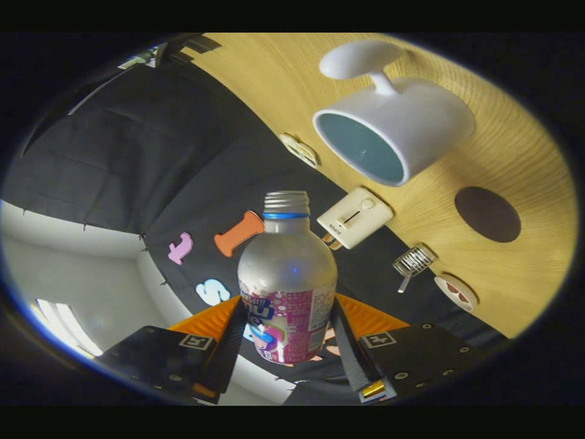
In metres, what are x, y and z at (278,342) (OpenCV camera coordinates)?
(-0.008, 0.090, 0.106)

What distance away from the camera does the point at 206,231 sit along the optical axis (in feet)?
2.826

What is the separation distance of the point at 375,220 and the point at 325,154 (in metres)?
0.216

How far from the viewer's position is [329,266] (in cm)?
11.0

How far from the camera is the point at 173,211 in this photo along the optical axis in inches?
36.07

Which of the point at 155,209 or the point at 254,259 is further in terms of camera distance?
the point at 155,209

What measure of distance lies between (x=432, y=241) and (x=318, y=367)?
839 millimetres

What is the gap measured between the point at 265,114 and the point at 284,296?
0.555m

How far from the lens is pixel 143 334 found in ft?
0.197

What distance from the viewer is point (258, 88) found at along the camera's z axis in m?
0.333

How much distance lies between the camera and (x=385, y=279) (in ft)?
2.204

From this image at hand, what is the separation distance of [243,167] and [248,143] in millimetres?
138

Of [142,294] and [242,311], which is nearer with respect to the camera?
[242,311]

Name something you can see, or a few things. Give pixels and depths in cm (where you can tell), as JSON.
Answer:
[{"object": "cup", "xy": [395, 137], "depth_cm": 7.6}, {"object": "small silver wire-mesh strainer", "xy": [414, 260]}, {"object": "coaster", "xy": [487, 214]}, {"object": "bottle", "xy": [286, 274], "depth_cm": 9.9}]

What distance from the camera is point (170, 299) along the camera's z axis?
1.161 metres

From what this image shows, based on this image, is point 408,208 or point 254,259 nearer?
point 254,259

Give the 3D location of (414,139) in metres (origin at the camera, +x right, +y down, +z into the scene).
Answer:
(0.059, -0.045, 0.076)

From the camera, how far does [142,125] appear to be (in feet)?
1.483
